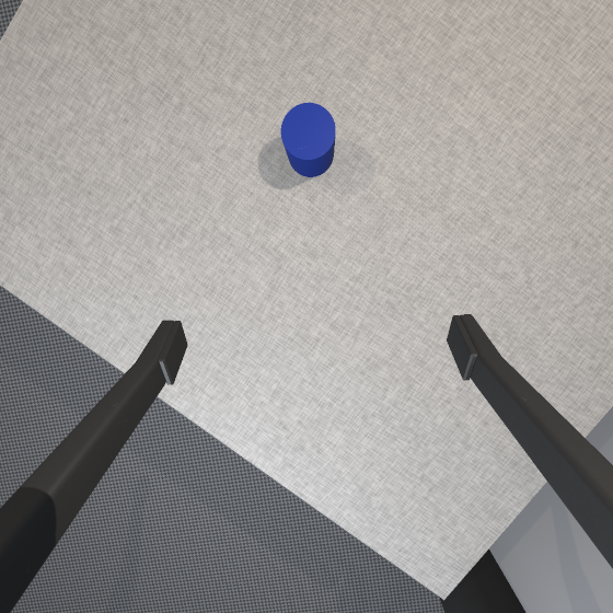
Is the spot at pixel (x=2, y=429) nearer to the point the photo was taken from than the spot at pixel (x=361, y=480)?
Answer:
no
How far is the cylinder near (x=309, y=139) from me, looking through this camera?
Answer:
13.0 inches
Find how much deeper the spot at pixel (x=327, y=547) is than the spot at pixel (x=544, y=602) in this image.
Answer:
33.1 inches
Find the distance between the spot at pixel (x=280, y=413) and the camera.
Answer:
16.8 inches
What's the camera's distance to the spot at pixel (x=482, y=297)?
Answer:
15.8 inches
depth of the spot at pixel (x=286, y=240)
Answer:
16.0 inches
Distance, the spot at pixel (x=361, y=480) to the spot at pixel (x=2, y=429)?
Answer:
55.2 inches
